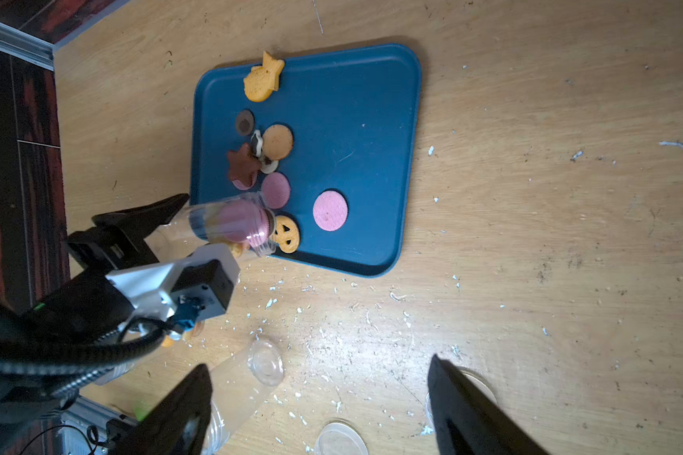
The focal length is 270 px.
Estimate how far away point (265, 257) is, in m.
0.353
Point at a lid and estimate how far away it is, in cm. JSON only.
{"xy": [340, 446], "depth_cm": 31.8}
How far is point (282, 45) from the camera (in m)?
0.324
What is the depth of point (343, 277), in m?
0.307
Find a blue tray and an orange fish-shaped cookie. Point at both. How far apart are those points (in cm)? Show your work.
Blue tray: at (345, 101), depth ≈ 29.2 cm
Orange fish-shaped cookie: at (261, 82), depth ≈ 31.9 cm
Gap across the image ≈ 10.4 cm
Depth gap = 31.9 − 29.2 = 2.7 cm
Straight-line distance = √(gap across the image² + depth gap²) = √(10.4² + 2.7²) = 10.7 cm
